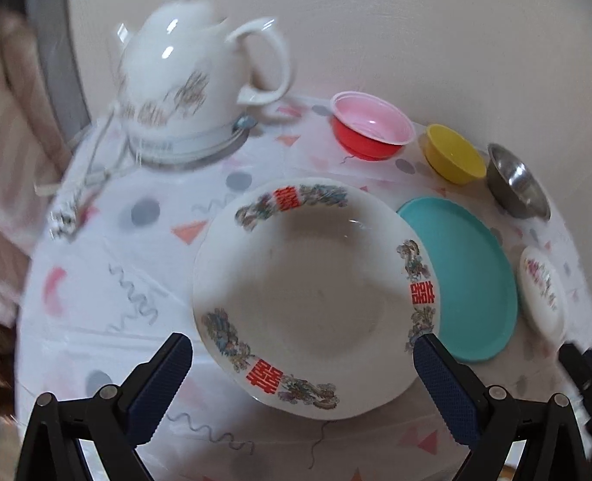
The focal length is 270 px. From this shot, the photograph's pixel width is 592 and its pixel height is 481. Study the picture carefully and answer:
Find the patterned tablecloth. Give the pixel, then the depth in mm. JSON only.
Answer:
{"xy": [130, 283], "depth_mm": 194}

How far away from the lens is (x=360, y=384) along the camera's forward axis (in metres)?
0.167

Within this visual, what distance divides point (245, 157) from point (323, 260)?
5.84 inches

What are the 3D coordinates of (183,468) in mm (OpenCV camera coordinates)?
(-85, 165, 128)

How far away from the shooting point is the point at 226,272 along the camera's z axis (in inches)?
7.58

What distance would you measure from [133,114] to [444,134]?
438mm

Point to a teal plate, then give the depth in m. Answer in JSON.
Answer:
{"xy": [468, 283], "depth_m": 0.258}

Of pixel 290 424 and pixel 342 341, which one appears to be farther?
pixel 342 341

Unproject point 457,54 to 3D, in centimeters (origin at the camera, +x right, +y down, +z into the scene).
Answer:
(26.6, -31.9, 30.4)

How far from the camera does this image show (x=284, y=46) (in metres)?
0.189

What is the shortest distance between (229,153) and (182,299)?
17.4 cm

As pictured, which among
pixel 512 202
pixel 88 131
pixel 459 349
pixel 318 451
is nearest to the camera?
pixel 318 451

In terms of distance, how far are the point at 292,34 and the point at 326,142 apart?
173 mm

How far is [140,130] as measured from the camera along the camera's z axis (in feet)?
0.716

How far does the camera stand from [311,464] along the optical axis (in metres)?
0.146

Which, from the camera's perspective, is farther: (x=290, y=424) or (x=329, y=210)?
(x=329, y=210)

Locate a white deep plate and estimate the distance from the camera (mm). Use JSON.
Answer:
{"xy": [308, 292], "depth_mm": 219}

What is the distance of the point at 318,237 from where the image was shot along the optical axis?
24.5 centimetres

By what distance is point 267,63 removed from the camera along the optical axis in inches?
12.99

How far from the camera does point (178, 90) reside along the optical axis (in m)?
0.190
